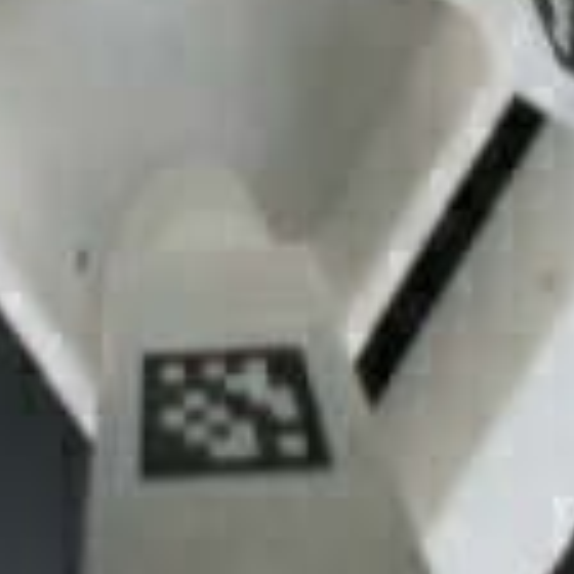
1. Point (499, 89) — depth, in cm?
13.4
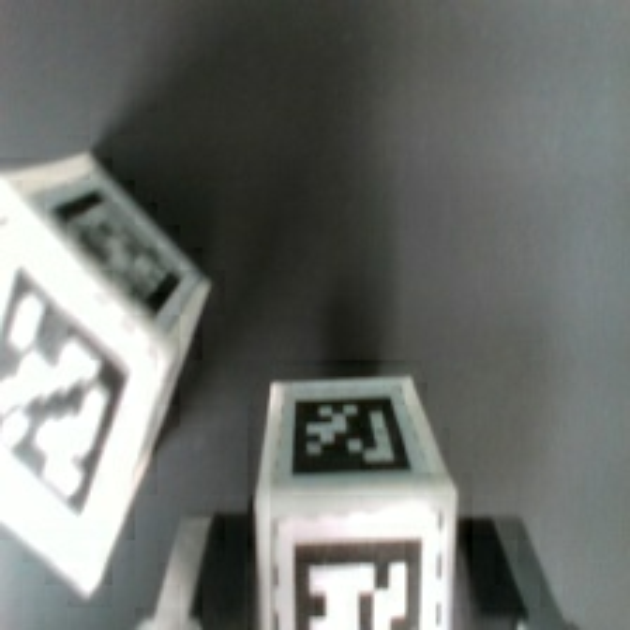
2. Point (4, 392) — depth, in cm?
7.2
